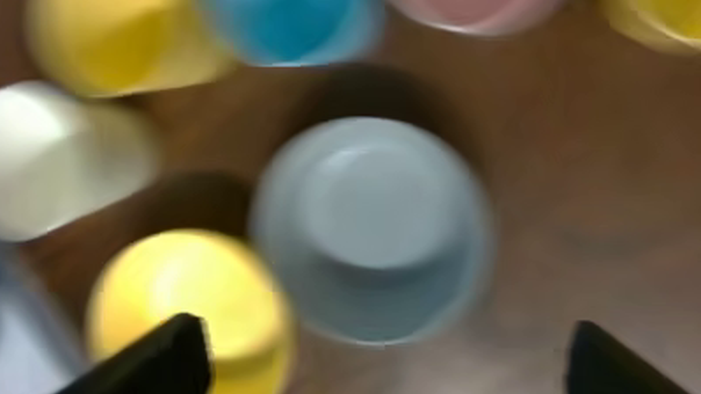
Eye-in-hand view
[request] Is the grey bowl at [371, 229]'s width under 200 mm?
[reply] yes
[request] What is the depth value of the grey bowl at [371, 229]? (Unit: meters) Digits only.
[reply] 0.339
